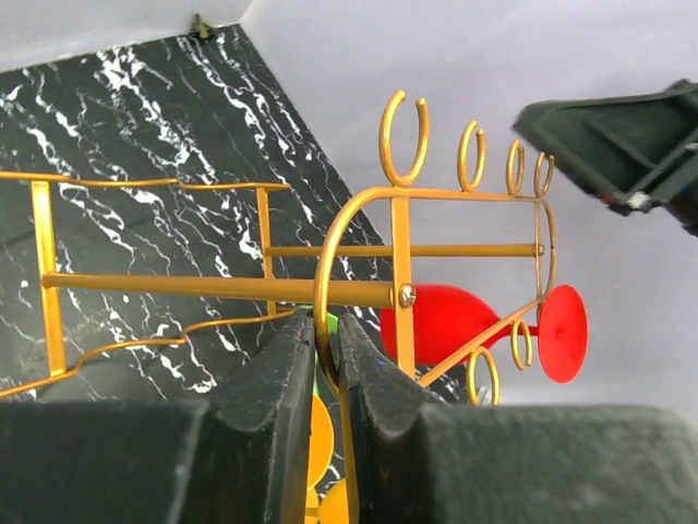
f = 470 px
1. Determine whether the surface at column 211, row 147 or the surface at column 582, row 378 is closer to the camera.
surface at column 211, row 147
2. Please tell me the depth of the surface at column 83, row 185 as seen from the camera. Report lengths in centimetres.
48
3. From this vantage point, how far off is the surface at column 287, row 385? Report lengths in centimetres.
9
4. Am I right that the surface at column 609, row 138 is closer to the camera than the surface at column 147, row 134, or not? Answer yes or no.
yes
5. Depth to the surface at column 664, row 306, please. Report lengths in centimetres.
62
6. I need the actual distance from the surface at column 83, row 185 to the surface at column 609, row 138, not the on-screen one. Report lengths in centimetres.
47
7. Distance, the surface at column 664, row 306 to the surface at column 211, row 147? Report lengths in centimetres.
63
